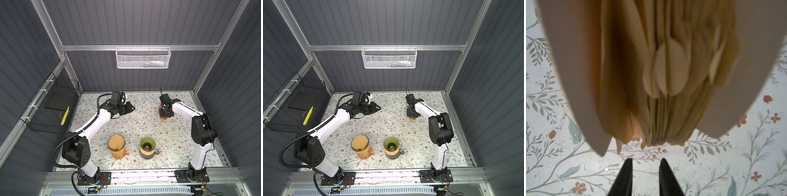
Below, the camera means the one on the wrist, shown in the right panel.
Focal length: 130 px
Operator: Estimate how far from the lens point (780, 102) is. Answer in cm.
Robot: 17.0 centimetres
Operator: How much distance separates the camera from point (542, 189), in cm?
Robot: 14.3 centimetres
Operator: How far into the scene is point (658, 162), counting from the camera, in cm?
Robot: 15.9 centimetres
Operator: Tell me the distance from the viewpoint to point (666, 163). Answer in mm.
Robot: 103 millimetres
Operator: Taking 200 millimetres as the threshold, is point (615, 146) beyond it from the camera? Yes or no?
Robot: no
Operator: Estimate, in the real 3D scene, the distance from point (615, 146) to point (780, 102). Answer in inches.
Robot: 8.1 inches
